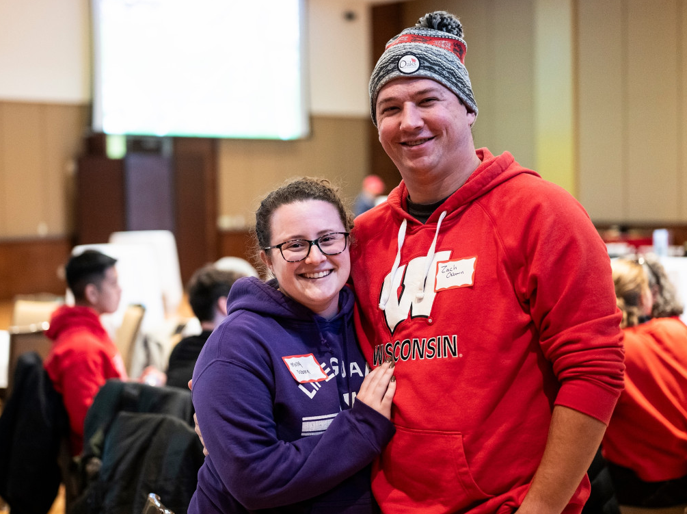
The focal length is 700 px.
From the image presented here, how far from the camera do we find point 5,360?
12.4 ft

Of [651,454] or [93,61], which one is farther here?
[93,61]

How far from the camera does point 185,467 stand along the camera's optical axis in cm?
200

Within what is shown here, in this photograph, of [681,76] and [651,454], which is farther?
[681,76]

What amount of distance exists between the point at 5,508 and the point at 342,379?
9.68 ft

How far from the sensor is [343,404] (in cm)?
136

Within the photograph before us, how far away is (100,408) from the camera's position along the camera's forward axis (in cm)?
226

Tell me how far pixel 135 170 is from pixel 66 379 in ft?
24.9

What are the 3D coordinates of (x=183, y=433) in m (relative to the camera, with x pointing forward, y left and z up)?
(2.02, 0.46, -0.51)

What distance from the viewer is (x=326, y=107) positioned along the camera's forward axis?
11937mm

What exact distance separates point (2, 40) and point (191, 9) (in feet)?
8.47

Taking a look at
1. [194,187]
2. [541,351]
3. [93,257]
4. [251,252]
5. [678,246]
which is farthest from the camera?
[194,187]

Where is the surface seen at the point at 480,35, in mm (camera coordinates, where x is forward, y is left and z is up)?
(10789, -2109, 3406)

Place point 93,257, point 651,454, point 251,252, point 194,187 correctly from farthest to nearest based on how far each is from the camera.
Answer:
1. point 194,187
2. point 93,257
3. point 651,454
4. point 251,252

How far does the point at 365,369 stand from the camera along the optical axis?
1418mm

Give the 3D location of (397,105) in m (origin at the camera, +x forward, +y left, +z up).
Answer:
(1.32, -0.10, 0.29)

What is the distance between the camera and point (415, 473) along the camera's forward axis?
1.24 m

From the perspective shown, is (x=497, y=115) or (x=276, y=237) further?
(x=497, y=115)

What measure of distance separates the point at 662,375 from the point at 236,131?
9337 millimetres

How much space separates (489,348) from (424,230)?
277 millimetres

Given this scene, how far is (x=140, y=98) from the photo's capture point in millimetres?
10015

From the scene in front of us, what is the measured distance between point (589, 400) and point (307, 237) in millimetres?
601

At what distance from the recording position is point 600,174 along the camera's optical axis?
961 centimetres
